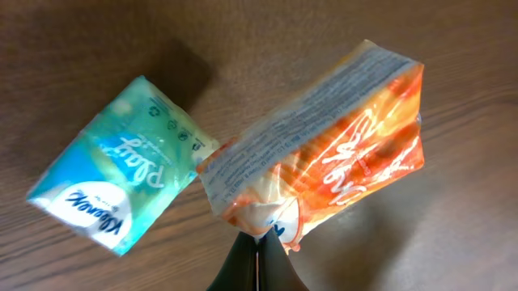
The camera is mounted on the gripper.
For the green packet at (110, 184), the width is 7.4 cm.
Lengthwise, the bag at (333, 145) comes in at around 6.9 cm.
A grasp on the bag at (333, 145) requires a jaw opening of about 4.0 cm.
